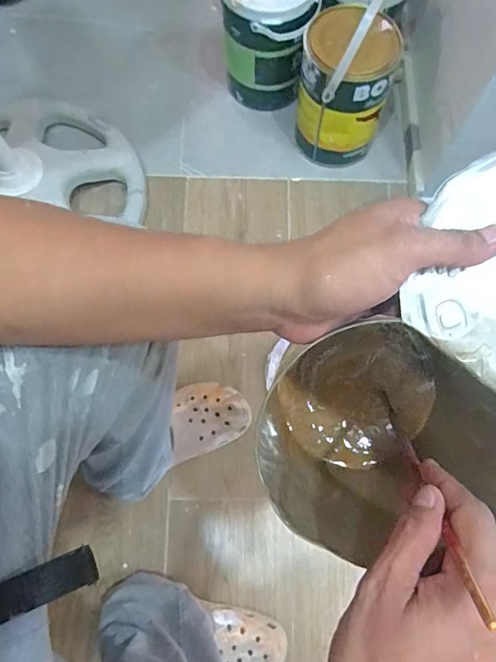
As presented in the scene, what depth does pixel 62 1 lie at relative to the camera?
3.667 feet

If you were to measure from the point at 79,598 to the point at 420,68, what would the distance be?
118.4 centimetres

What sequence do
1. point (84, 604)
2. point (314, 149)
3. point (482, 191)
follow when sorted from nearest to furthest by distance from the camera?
point (482, 191) < point (84, 604) < point (314, 149)

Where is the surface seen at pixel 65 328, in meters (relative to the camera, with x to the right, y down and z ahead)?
(-0.112, -0.001, 0.291)

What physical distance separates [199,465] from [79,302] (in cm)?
55.7

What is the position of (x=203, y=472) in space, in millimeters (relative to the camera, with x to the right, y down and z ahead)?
(-75, 240, 774)

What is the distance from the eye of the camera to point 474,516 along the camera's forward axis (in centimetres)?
23.2

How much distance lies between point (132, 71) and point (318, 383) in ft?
2.94

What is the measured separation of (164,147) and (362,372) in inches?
27.80

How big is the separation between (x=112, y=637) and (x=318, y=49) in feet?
3.01

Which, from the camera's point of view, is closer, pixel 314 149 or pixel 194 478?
pixel 194 478

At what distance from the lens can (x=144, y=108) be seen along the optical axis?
1001 mm

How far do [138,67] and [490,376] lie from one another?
1.06 m

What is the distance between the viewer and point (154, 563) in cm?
72.7

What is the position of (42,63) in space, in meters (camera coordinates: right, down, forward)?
(-0.427, -0.554, 1.016)

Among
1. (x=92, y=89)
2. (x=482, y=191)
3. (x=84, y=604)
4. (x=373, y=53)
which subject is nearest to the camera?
(x=482, y=191)

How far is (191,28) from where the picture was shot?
106.4 centimetres

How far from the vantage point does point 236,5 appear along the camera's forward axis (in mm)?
819

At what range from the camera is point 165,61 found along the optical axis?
1049 millimetres

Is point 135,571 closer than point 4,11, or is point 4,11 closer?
point 135,571

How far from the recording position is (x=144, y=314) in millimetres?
278

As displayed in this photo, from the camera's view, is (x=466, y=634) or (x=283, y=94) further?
(x=283, y=94)

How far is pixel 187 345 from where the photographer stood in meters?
0.87
